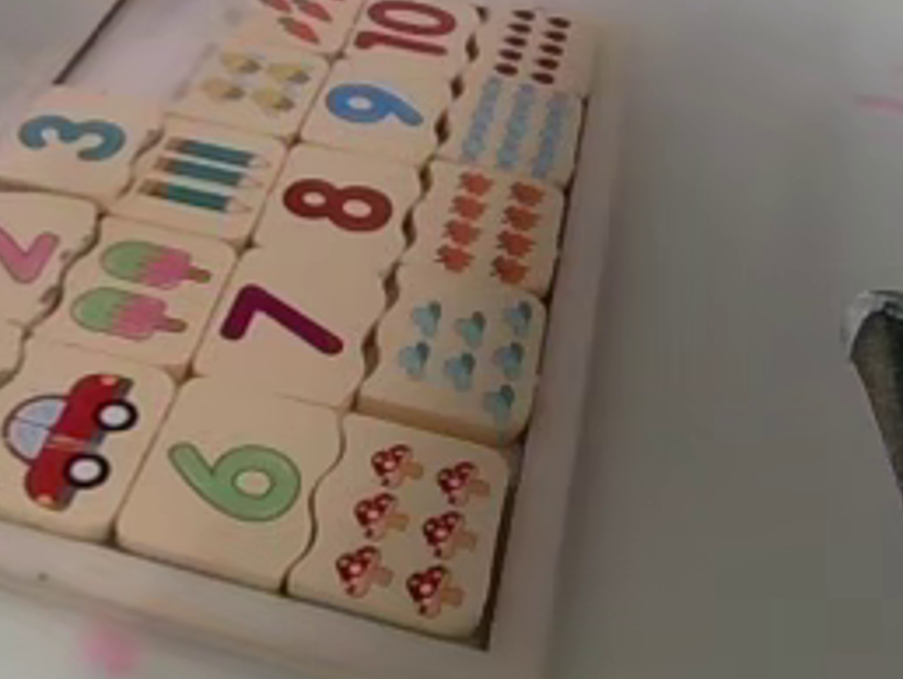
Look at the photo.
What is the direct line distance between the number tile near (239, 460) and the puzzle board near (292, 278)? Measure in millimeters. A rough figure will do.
45 millimetres
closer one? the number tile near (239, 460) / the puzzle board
the number tile
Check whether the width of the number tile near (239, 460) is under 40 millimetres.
yes
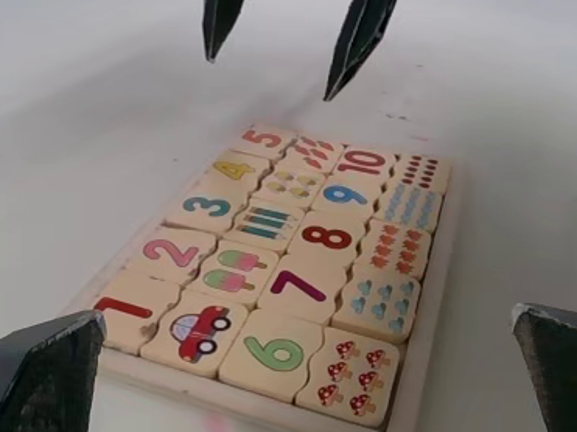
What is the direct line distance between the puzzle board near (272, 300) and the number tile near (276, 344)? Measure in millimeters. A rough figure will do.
22 millimetres
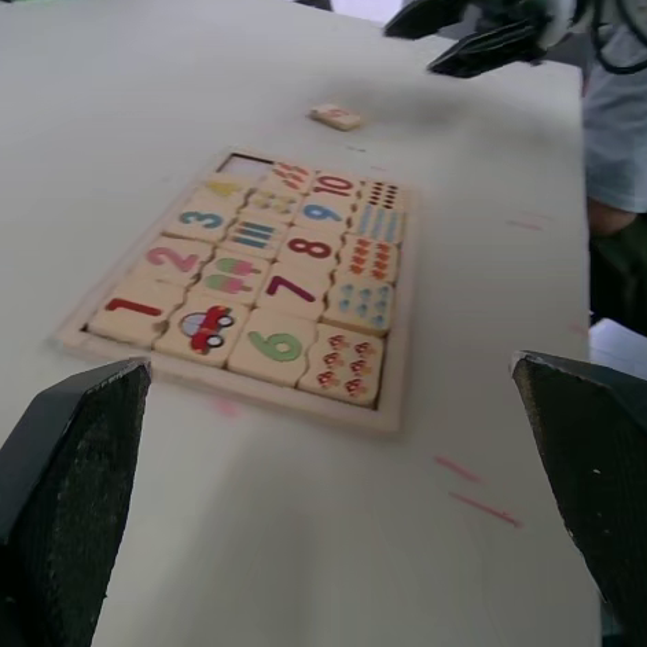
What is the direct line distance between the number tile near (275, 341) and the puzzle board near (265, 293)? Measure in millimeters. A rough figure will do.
30 millimetres
